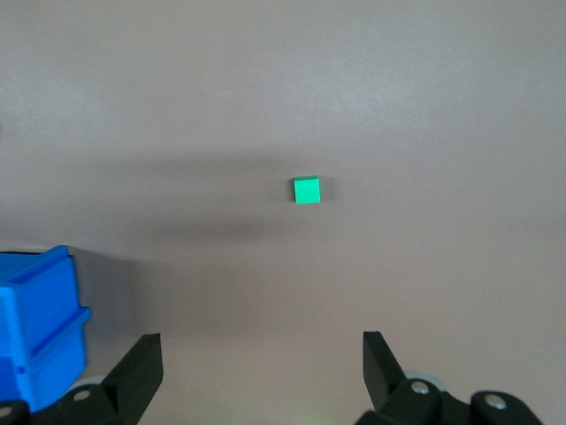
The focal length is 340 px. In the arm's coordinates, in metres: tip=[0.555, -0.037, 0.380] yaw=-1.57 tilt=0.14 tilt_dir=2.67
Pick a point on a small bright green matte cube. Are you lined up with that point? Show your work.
Small bright green matte cube: pixel (307, 186)
Spot straight below the gripper: (291, 192)
Offset right in the picture ≈ 0.024 m
Offset up in the picture ≈ 0.014 m
Picture right, in the arm's axes = (cos(yaw), sin(yaw)) = (cos(-1.57), sin(-1.57)) = (0.001, -1.000)
Picture up, in the arm's axes = (-sin(yaw), cos(yaw)) = (1.000, 0.001)
Move = offset right × picture right + offset up × picture up = 0.024 × (0.001, -1.000) + 0.014 × (1.000, 0.001) = (0.014, -0.024) m
Goal = tip + move = (0.555, -0.037) + (0.014, -0.024) = (0.569, -0.061) m
Length of the move = √(0.014² + (-0.024)²) = 0.028 m
Lined up (within 0.02 m)? 0.028 ≥ 0.02, so no
